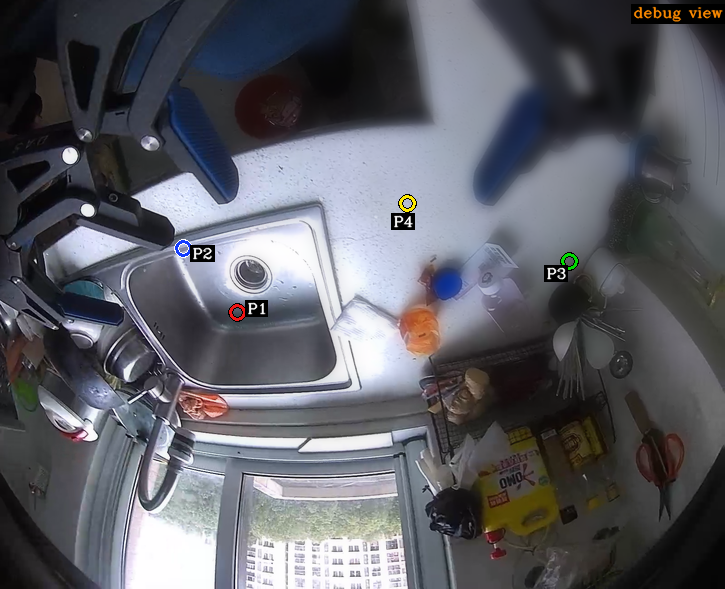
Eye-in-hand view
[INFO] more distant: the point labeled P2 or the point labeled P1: point labeled P1
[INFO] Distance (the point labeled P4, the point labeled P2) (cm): 33
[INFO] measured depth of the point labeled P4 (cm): 34
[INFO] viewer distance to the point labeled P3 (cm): 40
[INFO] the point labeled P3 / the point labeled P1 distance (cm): 77
